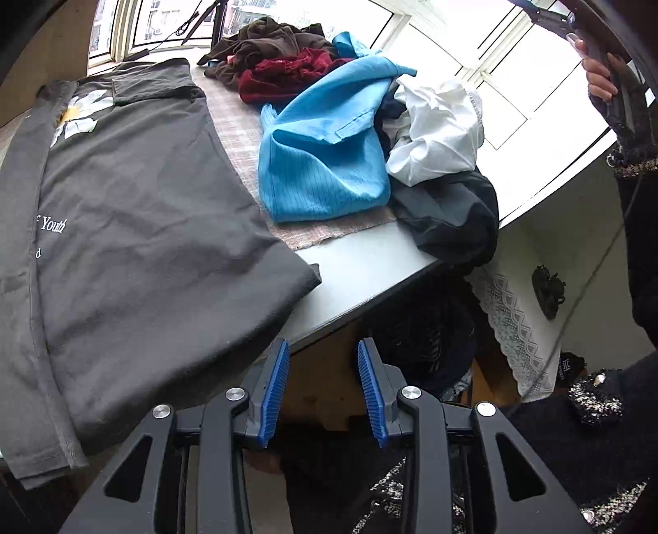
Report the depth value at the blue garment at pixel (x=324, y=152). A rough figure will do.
255 mm

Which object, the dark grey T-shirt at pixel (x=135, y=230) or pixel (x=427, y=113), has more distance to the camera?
pixel (x=427, y=113)

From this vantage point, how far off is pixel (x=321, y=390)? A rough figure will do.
620 mm

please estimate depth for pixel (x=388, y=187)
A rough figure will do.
272 mm

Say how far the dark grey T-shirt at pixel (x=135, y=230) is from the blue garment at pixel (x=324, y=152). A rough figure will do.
206 mm

